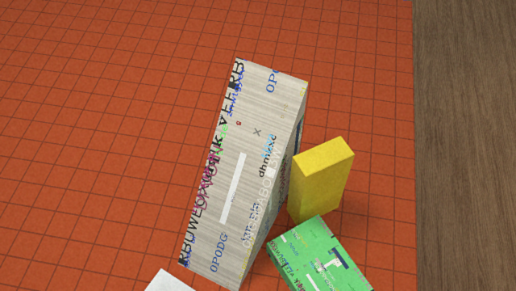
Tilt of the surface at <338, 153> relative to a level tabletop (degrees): 0 deg
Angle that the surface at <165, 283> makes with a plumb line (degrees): 90 deg
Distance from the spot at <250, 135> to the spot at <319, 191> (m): 0.091 metres
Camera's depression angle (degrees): 55 deg
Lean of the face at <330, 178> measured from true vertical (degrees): 0 deg
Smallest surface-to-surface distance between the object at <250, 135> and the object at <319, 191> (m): 0.006 metres
